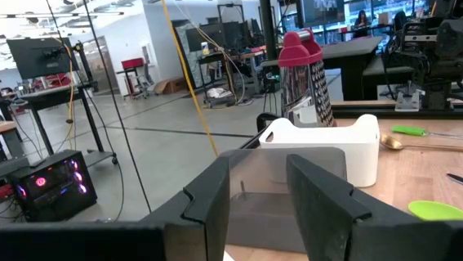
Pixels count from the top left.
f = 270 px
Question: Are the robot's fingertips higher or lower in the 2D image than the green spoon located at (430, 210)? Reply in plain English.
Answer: The robot's fingertips are higher in the 2D image.

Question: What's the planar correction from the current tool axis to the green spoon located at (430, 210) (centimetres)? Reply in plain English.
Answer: The alignment correction needed for the green spoon located at (430, 210) in the gripper's own frame is 24.6 centimetres to the right and 17.1 centimetres down.

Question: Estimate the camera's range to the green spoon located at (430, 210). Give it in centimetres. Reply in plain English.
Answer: 33.6 centimetres, roughly.

